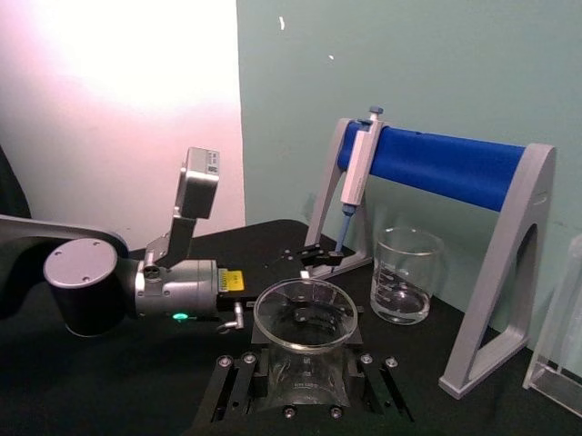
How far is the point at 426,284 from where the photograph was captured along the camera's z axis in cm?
49.6

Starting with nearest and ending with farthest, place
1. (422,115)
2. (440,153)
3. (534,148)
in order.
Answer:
(534,148) → (440,153) → (422,115)

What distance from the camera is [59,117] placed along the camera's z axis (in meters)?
0.813

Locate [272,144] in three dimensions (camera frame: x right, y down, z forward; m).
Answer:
(-0.042, -0.189, 0.924)

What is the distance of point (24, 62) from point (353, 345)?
0.920 m

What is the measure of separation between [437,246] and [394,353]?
15.9 centimetres

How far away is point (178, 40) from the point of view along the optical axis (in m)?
0.883

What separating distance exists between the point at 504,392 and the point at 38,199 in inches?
38.71

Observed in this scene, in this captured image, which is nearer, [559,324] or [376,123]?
[559,324]

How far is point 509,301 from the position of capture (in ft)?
1.559

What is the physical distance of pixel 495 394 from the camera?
395 mm

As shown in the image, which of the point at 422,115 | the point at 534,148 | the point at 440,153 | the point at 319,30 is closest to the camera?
the point at 534,148

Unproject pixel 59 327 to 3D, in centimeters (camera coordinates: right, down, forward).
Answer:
(-31.4, 15.0, 48.6)

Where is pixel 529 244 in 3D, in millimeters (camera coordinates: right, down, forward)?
(267, 29, 393)

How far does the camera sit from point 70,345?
0.453 meters

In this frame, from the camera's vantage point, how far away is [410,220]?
0.598 metres

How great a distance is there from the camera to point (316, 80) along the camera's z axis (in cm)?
73.1

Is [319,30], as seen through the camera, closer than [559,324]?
No

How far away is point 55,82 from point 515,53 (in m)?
0.874

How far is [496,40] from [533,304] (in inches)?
13.18

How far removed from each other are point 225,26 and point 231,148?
32.0 centimetres

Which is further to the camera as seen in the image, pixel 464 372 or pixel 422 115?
pixel 422 115

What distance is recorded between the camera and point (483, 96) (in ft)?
1.500
